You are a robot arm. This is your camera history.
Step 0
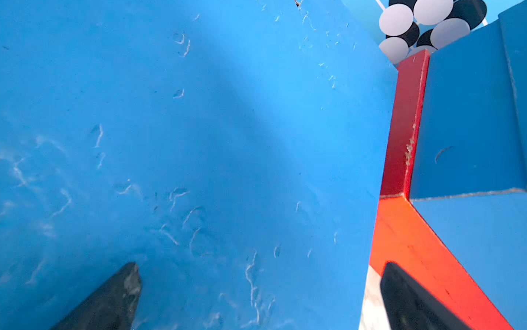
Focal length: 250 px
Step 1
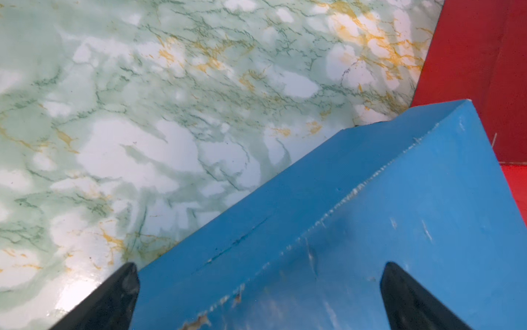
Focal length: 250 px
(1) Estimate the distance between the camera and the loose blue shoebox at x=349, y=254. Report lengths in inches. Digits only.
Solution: 4.9
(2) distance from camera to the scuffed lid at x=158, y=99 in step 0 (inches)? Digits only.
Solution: 5.1
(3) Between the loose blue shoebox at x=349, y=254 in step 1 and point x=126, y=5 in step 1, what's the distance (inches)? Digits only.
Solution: 9.0
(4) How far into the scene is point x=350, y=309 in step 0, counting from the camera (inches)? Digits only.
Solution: 6.8
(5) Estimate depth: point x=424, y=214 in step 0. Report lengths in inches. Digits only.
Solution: 9.1
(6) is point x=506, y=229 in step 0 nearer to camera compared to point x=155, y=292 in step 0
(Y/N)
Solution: N
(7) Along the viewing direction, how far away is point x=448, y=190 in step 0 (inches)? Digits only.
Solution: 8.1
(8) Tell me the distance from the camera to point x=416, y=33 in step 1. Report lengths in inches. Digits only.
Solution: 11.5
